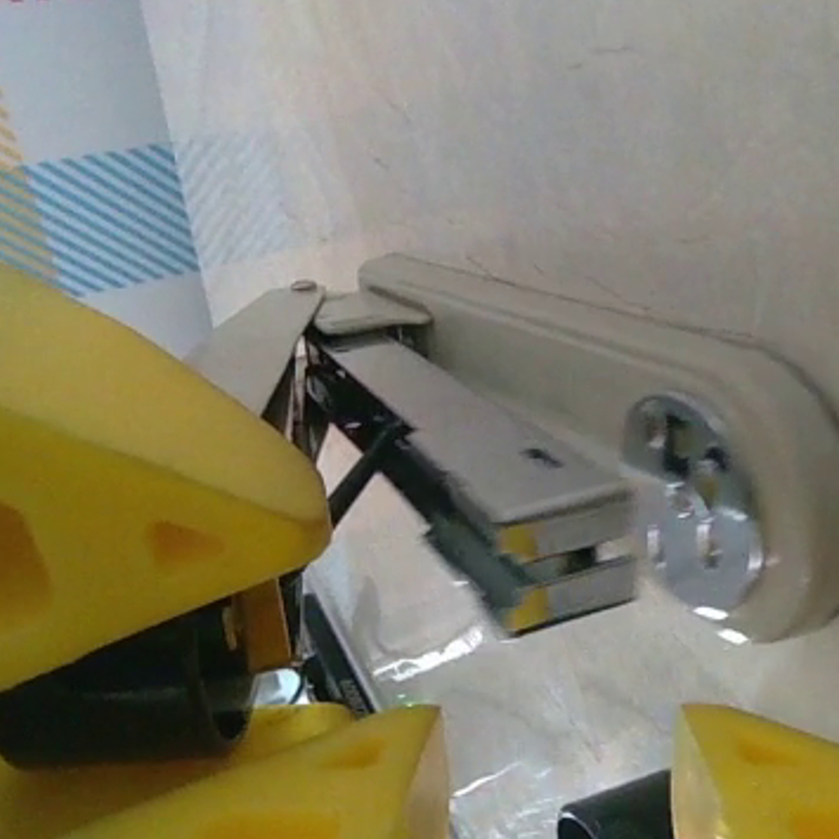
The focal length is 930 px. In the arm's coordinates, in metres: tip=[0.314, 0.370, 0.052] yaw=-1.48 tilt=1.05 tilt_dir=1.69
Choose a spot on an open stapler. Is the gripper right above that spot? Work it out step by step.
Open stapler: pixel (743, 421)
Where the gripper would land: (827, 628)
Gap right in the picture ≈ -0.014 m
Gap up in the picture ≈ 0.022 m
Picture right, in the arm's axes = (cos(yaw), sin(yaw)) = (cos(-1.48), sin(-1.48)) = (0.091, -0.996)
Picture up, in the arm's axes = (-sin(yaw), cos(yaw)) = (0.996, 0.091)
Move = gap right × picture right + gap up × picture up = -0.014 × (0.091, -0.996) + 0.022 × (0.996, 0.091) = (0.021, 0.016) m
New position = tip + move = (0.314, 0.370) + (0.021, 0.016) = (0.335, 0.386) m
Length of the move = √(0.021² + 0.016²) = 0.026 m
Lined up (within 0.02 m)? 0.026 ≥ 0.02, so no
